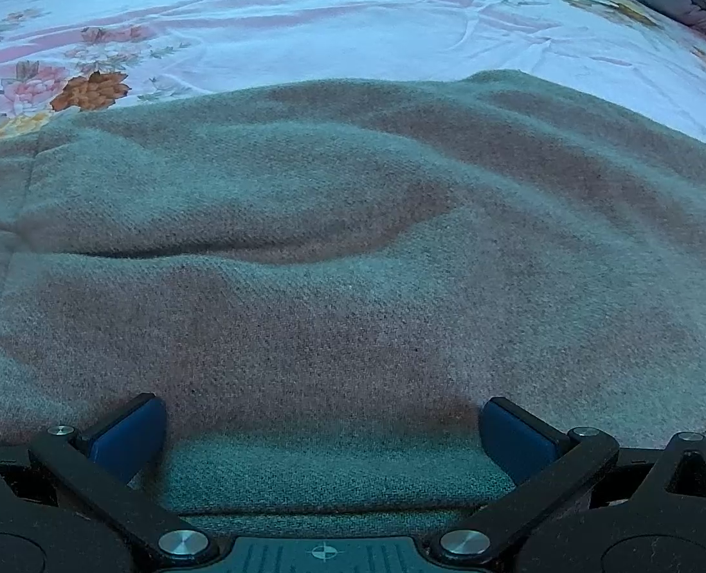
Who's closer to the camera, the spot at (236,387) or the flowered bedsheet located at (260,5)?
spot at (236,387)
I need the actual distance from the flowered bedsheet located at (260,5) to the spot at (96,328), not the on-screen one. (in centimeters) Just the number.
39.6
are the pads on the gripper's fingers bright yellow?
no, the pads are dark blue.
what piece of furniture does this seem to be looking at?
bed
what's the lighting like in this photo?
dim with a cool, bluish tint
